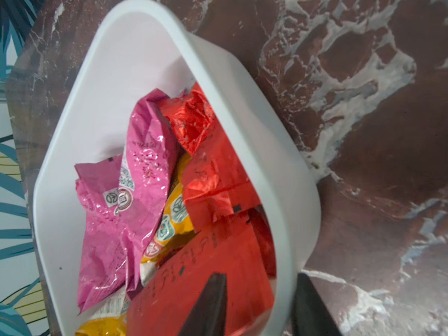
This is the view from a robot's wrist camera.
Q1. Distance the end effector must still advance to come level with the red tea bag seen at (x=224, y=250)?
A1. About 2.2cm

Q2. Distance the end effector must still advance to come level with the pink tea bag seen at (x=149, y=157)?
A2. About 6.4cm

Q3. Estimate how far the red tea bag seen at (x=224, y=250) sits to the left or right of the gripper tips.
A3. Left by 1.6cm

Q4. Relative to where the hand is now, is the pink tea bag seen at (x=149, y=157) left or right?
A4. Left

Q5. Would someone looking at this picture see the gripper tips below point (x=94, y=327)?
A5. No

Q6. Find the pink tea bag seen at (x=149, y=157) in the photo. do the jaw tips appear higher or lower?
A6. Lower

